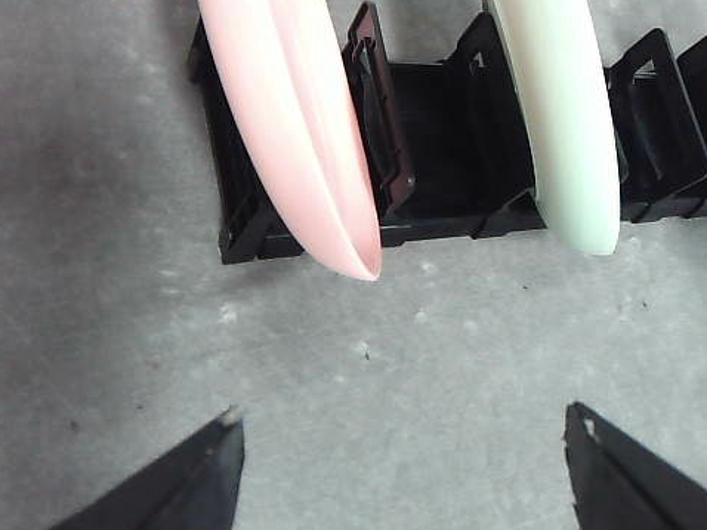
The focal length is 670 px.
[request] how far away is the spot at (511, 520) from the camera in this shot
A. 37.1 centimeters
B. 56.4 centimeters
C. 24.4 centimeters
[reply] A. 37.1 centimeters
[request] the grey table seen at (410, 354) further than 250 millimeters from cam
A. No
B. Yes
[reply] B. Yes
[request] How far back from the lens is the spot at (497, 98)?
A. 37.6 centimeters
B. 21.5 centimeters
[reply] A. 37.6 centimeters
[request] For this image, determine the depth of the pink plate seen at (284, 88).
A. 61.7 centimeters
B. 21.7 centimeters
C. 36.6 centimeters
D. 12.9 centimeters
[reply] B. 21.7 centimeters
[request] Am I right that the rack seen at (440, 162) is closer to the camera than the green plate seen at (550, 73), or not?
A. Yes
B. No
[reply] B. No
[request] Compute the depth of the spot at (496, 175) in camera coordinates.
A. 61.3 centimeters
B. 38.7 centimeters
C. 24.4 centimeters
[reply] B. 38.7 centimeters
